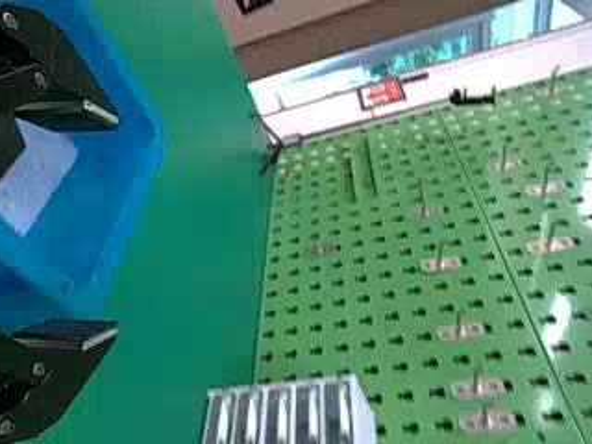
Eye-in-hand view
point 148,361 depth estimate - 48cm
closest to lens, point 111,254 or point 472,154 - Point 111,254
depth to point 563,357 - 61cm
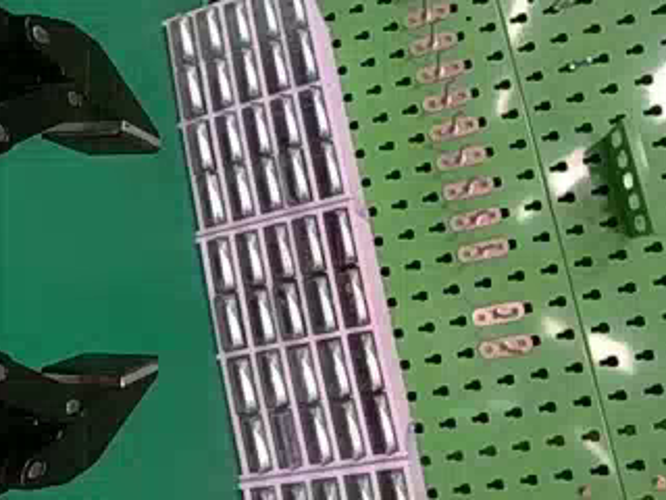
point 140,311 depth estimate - 48cm
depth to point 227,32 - 64cm
